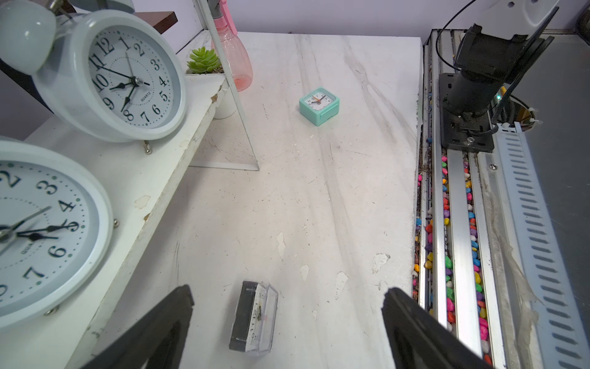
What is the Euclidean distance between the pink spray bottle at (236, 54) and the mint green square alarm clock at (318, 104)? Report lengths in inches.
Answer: approx 8.9 inches
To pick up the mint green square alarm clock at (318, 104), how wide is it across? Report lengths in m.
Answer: Close to 0.072 metres.
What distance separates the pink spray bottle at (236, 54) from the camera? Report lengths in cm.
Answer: About 47.1 centimetres.
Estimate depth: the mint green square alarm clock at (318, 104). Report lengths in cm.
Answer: Its depth is about 41.3 centimetres.
